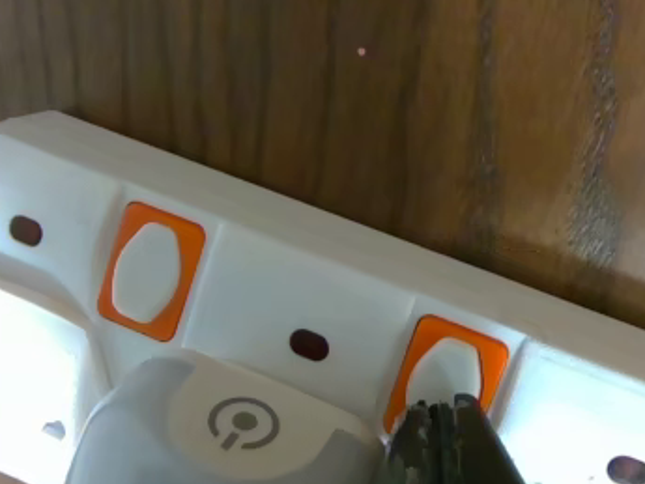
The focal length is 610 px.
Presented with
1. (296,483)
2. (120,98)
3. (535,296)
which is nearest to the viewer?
(296,483)

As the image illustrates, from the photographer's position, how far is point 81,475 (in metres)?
0.089

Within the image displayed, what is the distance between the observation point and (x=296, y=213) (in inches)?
4.43

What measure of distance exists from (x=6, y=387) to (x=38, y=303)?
0.022m

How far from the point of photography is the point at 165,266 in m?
0.110

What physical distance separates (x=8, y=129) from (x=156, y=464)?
7.1 cm

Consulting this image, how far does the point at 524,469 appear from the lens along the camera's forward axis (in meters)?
0.095

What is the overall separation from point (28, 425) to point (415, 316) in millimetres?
81

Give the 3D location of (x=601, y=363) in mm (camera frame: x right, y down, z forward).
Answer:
(44, 19, 91)

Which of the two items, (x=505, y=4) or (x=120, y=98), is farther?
(x=120, y=98)

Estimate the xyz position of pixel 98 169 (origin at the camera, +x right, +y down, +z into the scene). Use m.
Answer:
(-0.039, -0.013, 0.113)

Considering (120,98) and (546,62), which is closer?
(546,62)

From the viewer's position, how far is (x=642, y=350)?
0.096 metres

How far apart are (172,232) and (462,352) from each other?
5.3 cm

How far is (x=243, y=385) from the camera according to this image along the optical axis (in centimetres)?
9.1

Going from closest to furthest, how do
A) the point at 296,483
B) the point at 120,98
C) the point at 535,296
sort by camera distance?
1. the point at 296,483
2. the point at 535,296
3. the point at 120,98

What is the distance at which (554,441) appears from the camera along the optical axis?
0.092m

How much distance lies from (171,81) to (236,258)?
4.0 centimetres

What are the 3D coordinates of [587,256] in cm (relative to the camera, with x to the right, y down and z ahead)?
(4.7, 0.3, 10.3)

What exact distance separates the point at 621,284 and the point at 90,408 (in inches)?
3.97

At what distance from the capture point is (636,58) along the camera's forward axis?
8.8cm

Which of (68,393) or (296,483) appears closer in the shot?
(296,483)

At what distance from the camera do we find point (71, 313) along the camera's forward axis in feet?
0.377
